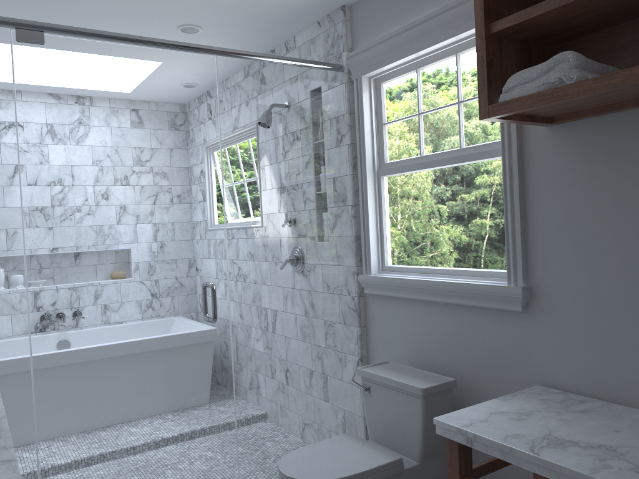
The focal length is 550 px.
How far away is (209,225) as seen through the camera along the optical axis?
666cm

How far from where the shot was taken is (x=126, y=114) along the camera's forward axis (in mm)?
7065

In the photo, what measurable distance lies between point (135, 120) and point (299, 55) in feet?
14.6

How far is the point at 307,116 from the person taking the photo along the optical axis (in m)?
6.66

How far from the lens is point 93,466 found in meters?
4.41

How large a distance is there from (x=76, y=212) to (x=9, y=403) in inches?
90.5

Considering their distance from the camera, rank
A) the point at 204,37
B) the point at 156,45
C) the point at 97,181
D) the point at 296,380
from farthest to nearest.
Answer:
the point at 97,181 → the point at 296,380 → the point at 204,37 → the point at 156,45

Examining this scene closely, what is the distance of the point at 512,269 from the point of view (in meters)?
2.11

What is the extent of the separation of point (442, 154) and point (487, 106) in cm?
75

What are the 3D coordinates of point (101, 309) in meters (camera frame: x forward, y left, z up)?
(5.91, 2.33, -0.74)

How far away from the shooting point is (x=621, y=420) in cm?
166

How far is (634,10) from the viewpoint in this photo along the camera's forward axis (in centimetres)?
161

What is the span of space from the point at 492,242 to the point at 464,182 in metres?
1.73

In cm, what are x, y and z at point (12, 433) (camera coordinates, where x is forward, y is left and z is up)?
(463, 257, -162)

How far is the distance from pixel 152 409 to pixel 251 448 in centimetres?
101

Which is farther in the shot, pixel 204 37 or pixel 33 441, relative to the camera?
pixel 33 441

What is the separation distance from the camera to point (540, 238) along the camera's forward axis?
79.9 inches

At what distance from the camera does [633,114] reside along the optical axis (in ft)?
5.66

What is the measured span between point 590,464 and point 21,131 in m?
6.75

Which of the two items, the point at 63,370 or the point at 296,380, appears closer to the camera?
the point at 63,370

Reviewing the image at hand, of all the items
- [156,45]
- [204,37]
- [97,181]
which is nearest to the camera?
[156,45]

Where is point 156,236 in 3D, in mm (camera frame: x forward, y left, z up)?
(6553, 1932, 41)

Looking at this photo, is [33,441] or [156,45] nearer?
[156,45]
